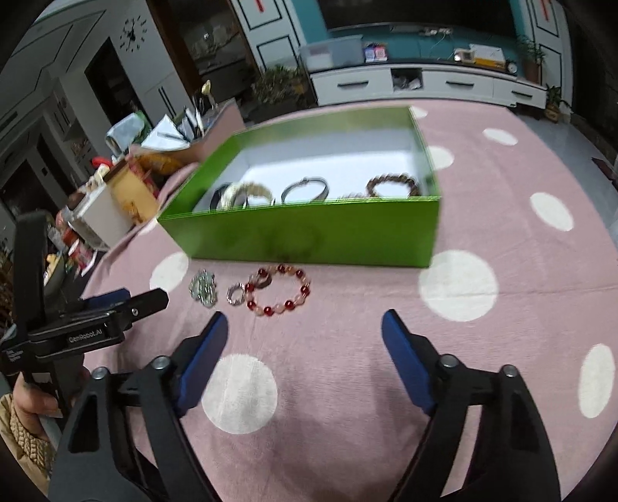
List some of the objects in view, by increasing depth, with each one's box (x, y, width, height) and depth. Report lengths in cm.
- green box: [159, 107, 281, 160]; 15.8 cm
- red beaded bracelet: [245, 264, 66, 53]; 22.4 cm
- brown beaded bracelet: [366, 174, 54, 24]; 24.8 cm
- silver ring: [281, 177, 48, 27]; 27.5 cm
- clear plastic bin: [301, 35, 64, 37]; 124.5 cm
- white tv cabinet: [311, 63, 235, 46]; 136.6 cm
- potted plant: [250, 65, 57, 58]; 164.4 cm

